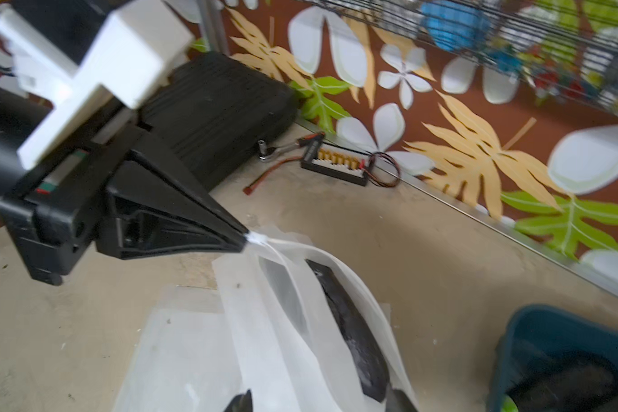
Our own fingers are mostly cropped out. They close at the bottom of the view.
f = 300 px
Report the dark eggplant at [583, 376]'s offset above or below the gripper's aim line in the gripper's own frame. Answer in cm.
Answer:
down: 20.9 cm
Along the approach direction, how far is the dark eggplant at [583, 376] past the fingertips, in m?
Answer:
0.192 m
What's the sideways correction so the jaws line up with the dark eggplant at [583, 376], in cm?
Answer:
right: 31.4 cm
